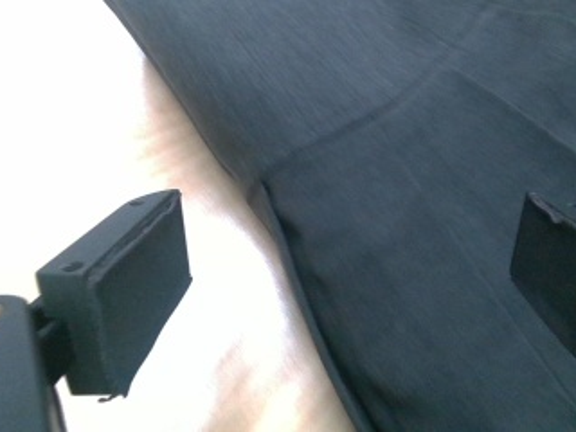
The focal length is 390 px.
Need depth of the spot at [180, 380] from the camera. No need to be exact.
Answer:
0.15m
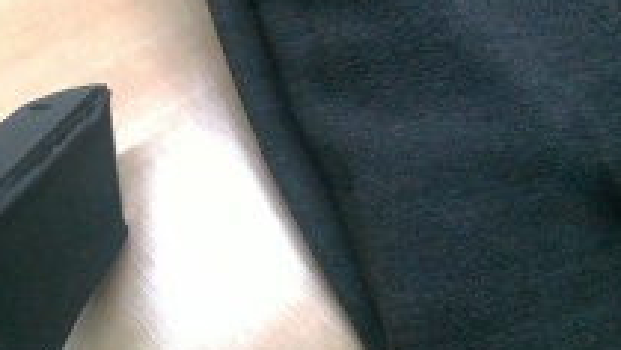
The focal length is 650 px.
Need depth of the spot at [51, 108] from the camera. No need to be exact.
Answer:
0.09m
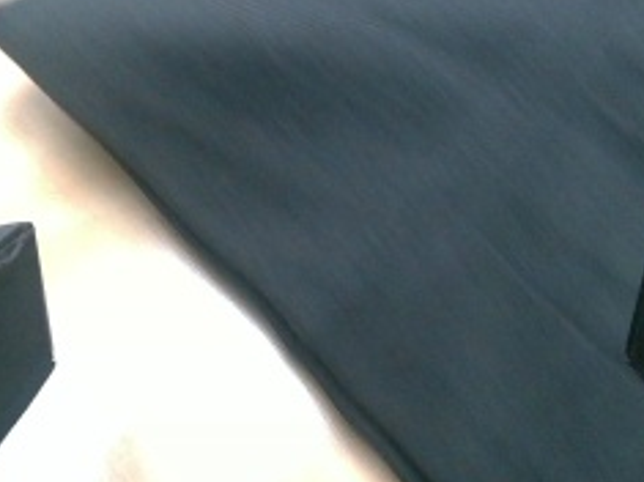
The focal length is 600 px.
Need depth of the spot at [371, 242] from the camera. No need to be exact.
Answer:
0.15m
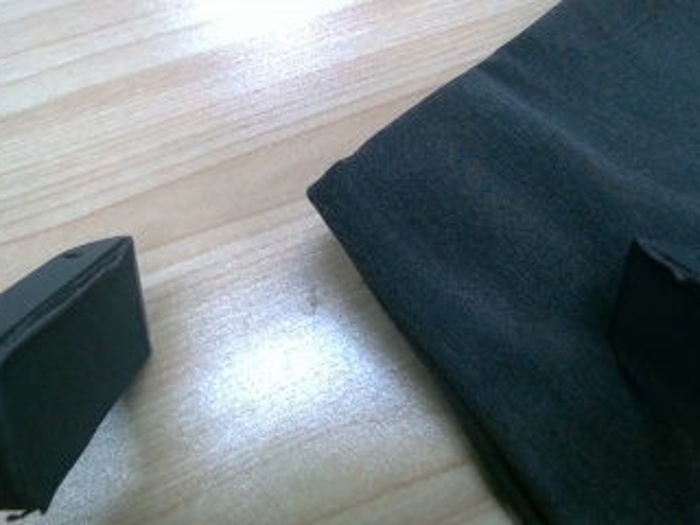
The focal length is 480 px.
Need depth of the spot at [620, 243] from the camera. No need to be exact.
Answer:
0.09m
